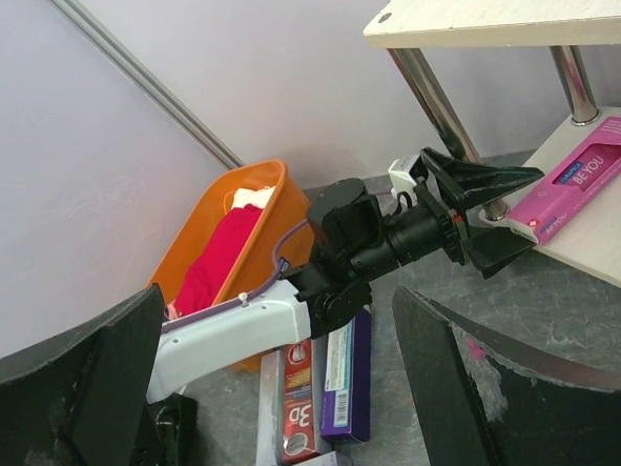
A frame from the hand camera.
**Gripper needs to go left or right to reach the purple carton at <346, 402>?**
Right.

**do i go right to grab the pink carton at <592, 165>? Return a boolean.**
True

**Along the tool's pointing axis, how far past the tip is the purple carton at <346, 402>? In inches, please. No need to be exact. Say it as you would aloud.**
Four inches.

**Along the gripper's pointing direction, would the pink carton at <592, 165> lie beyond a 23 inches advance? Return a boolean.**
False

